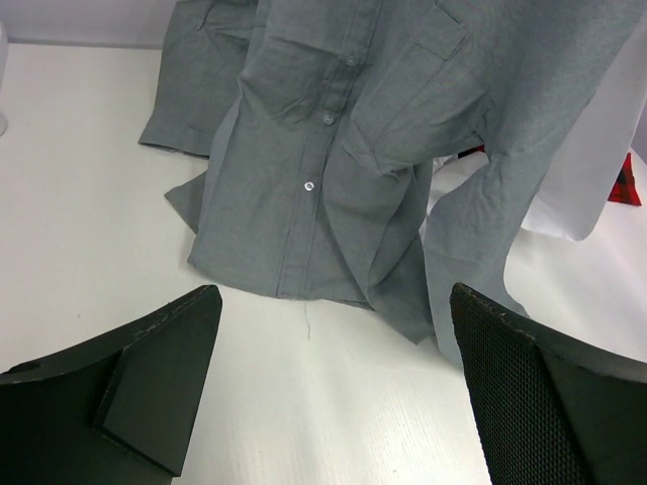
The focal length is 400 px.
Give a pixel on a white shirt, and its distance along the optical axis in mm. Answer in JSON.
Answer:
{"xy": [596, 172], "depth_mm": 456}

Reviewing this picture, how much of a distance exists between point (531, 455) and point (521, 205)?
23.9 centimetres

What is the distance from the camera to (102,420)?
7.7 centimetres

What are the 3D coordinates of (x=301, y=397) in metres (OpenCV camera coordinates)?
(-0.027, 0.153, 0.390)

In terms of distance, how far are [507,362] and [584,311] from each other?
0.528m

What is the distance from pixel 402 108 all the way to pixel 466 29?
7.6 cm

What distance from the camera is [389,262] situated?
0.456 m

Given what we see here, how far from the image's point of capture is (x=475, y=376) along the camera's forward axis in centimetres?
12.3

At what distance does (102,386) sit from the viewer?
77mm

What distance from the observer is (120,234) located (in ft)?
1.445

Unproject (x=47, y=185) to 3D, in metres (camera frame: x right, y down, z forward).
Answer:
(-0.327, -0.067, 0.454)

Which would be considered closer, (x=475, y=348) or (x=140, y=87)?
(x=475, y=348)

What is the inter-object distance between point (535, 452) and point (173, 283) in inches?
15.71

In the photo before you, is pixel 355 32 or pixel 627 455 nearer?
pixel 627 455

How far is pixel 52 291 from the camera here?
0.391 metres

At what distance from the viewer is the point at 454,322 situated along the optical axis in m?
0.145

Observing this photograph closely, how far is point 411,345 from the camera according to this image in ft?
1.463
